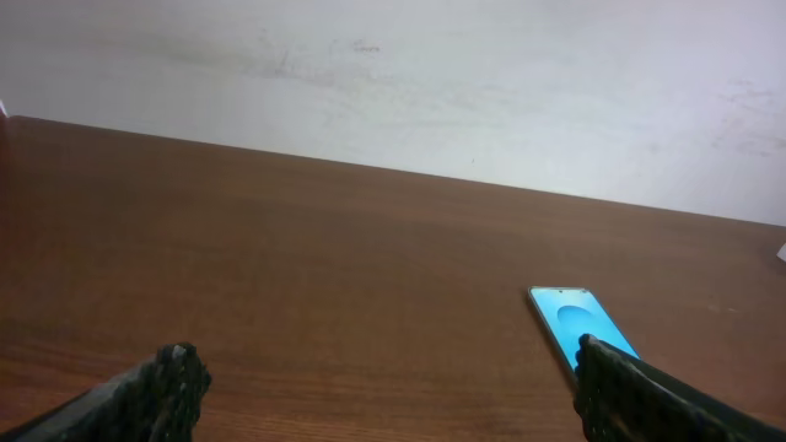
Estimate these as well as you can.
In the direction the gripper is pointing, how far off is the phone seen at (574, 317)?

Along where the gripper points, the separation between its tips and the phone seen at (574, 317) is 22.3 centimetres.

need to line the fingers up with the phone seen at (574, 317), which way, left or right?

Horizontally, the phone seen at (574, 317) is offset from the gripper to the right.

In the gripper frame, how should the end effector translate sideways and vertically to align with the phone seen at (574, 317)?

In the tool frame, pointing the fingers straight at the phone seen at (574, 317) calls for a shift of 16.8 centimetres to the right and 17.1 centimetres down.

